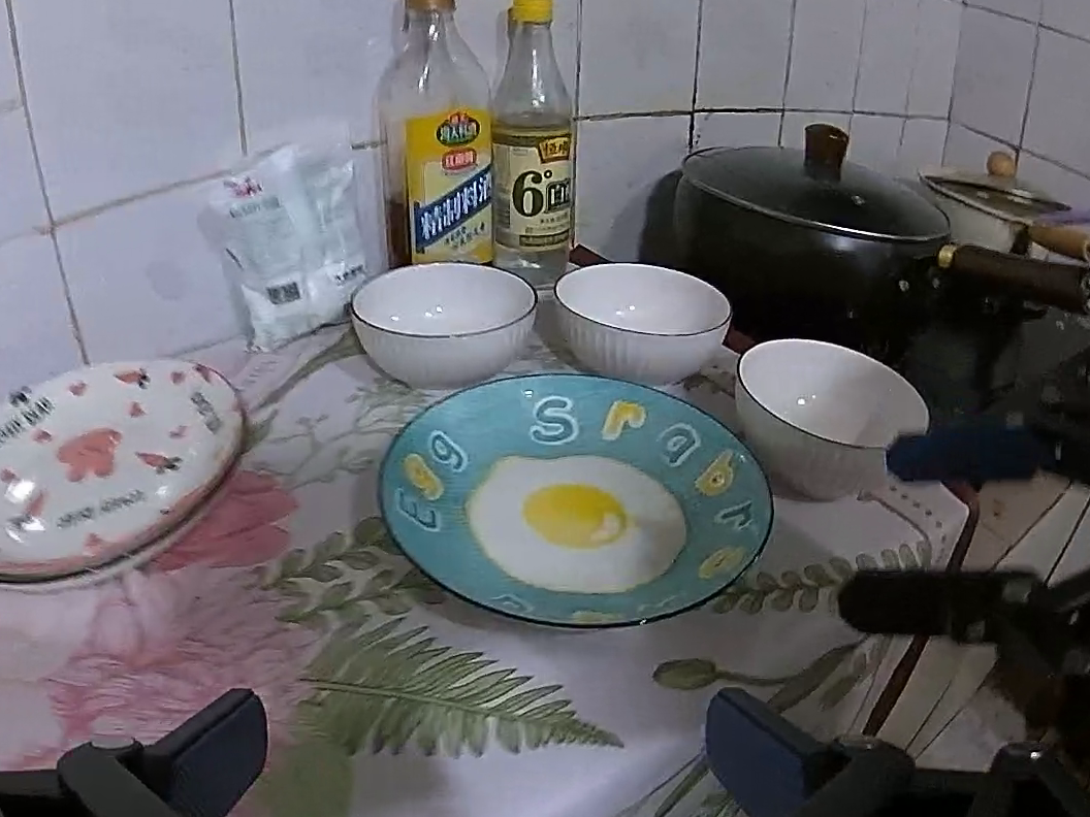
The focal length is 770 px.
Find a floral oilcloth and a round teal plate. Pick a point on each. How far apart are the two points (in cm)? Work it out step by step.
Floral oilcloth: at (455, 755), depth ≈ 29.8 cm
Round teal plate: at (552, 499), depth ≈ 40.7 cm
Difference in the image plane ≈ 11.6 cm
Depth difference = 40.7 - 29.8 = 10.9 cm
Distance = √(difference in the image plane² + depth difference²) = √(11.6² + 10.9²) = 15.9 cm
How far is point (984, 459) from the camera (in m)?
0.217
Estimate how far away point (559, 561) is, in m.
0.373
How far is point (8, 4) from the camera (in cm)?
34.0
